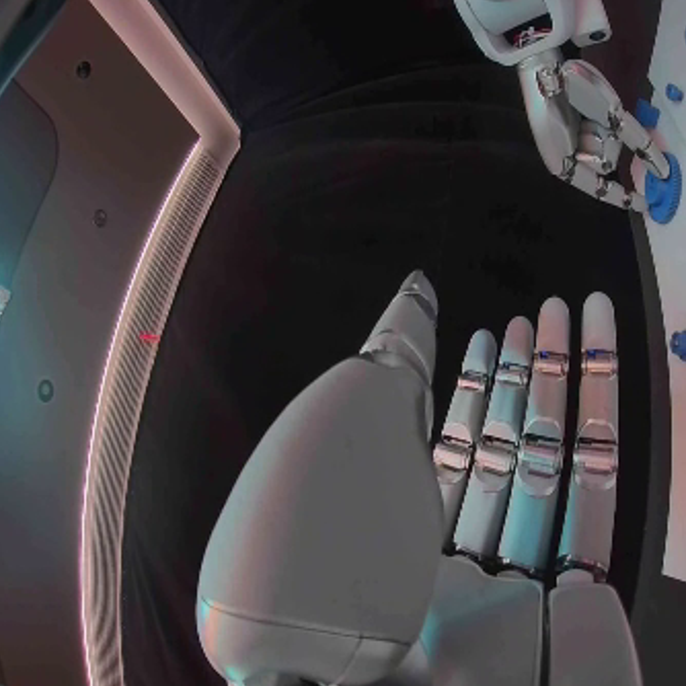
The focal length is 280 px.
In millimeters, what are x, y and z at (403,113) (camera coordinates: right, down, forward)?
(171, -607, 812)

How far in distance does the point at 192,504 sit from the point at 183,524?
75 millimetres

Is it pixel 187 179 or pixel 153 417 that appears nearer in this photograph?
pixel 153 417

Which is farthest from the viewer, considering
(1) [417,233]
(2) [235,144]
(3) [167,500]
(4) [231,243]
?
(2) [235,144]

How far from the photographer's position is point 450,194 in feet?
2.083

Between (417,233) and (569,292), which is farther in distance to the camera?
(417,233)

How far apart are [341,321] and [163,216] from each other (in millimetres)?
1071

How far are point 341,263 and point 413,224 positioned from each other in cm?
19.5

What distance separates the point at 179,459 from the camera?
0.840m

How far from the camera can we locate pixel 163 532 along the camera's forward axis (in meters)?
0.800

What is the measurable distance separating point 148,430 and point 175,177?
0.926 m

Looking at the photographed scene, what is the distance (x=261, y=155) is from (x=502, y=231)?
1052 mm

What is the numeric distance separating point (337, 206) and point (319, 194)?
0.103 metres

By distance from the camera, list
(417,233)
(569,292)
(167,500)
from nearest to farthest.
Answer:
(569,292) → (417,233) → (167,500)

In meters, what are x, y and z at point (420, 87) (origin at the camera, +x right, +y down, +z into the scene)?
(0.229, -0.720, 0.821)

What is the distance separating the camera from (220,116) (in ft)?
4.378

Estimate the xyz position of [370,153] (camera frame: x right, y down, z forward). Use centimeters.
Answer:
(7.0, -47.4, 81.4)

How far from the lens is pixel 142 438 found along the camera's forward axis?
100.6 centimetres

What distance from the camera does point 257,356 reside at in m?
0.773

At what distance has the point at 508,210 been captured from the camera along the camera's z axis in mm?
551

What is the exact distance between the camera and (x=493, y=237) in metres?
0.549

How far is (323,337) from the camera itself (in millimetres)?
678

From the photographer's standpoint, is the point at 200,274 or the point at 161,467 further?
the point at 200,274
